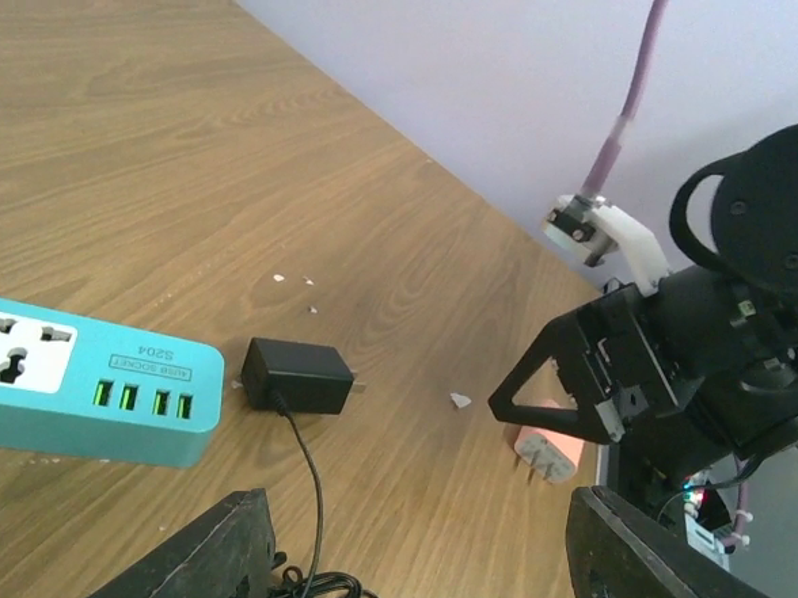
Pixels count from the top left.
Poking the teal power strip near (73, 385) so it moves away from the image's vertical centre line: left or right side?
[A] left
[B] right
B
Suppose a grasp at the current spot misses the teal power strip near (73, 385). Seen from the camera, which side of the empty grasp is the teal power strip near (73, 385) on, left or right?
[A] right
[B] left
B
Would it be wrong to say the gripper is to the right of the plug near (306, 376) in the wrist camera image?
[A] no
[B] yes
A
